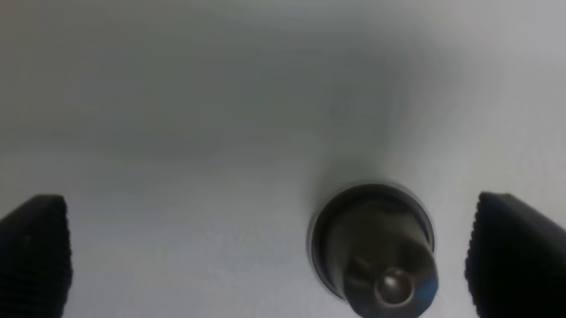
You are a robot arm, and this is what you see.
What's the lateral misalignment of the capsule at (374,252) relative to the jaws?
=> 0.9in right to line up with the capsule at (374,252).
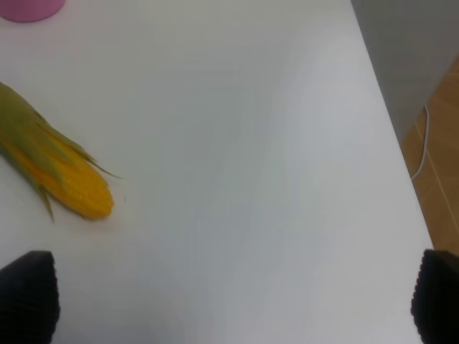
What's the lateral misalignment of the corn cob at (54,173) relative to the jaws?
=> 6.1in left to line up with the corn cob at (54,173).
